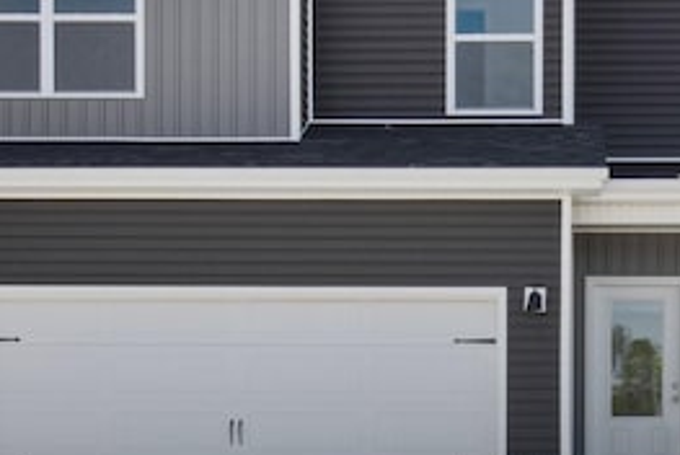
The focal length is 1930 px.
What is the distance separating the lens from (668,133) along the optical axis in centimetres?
1911

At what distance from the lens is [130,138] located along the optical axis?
1746cm

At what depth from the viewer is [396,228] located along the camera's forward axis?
53.6ft

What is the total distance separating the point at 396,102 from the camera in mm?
18302

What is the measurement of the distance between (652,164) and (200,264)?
4.86 m

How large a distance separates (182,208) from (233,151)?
71cm

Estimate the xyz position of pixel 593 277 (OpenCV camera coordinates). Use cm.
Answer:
(240, 48, 1819)

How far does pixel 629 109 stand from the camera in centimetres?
1914

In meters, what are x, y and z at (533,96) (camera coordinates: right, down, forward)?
(1.83, -1.23, 18.09)

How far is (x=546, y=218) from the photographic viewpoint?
16.2 meters

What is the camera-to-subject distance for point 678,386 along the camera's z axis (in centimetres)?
1822

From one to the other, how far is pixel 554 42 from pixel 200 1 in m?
3.34

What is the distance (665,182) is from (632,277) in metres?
1.48

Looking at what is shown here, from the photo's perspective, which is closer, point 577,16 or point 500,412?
point 500,412

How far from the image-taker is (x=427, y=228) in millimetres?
16318

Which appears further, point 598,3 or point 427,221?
point 598,3

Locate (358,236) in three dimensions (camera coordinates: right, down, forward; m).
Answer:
(0.15, 0.08, 16.40)

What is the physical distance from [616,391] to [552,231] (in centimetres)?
271

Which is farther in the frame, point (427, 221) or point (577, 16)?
point (577, 16)

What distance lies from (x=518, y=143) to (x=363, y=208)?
5.43 feet

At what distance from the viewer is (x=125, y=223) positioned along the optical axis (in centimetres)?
1655
